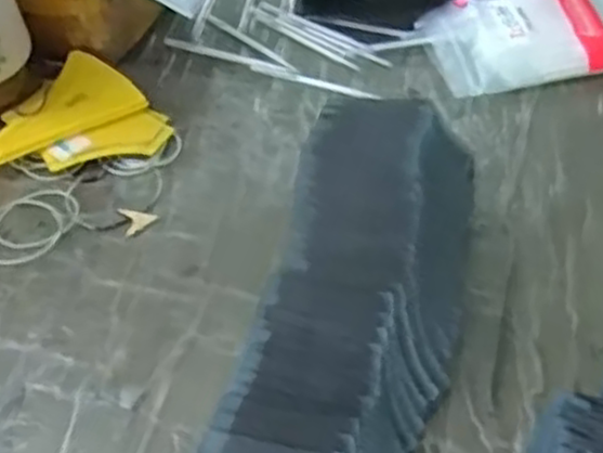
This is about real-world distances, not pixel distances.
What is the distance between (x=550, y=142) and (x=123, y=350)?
1.056 ft

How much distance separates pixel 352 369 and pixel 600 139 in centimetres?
26.5

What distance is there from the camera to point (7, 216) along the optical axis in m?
0.55

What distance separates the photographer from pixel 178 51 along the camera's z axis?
657 millimetres

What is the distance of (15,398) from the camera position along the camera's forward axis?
46.8 centimetres

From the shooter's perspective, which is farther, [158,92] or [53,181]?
[158,92]

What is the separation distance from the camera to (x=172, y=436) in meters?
0.45

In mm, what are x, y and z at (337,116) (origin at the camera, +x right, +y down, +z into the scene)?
(24, -74, 538)

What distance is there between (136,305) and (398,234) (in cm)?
16.6

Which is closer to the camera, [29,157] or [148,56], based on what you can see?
[29,157]

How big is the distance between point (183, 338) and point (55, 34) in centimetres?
28.3

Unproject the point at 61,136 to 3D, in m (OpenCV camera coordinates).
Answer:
(-0.170, -0.065, 0.580)

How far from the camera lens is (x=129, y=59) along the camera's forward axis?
65.0 cm

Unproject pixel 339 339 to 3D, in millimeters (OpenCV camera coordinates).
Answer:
(21, 63, 450)

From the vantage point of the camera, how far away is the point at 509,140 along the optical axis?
0.57m

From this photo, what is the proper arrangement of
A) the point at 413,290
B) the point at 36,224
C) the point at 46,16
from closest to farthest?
the point at 413,290 → the point at 36,224 → the point at 46,16

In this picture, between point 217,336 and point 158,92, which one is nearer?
point 217,336

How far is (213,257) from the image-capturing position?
0.52m

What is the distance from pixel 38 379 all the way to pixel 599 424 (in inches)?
12.05

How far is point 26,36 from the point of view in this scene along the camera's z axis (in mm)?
586

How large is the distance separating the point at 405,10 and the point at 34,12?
286 mm

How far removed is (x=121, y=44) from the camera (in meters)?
0.64

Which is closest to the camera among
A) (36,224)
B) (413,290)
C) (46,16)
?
(413,290)
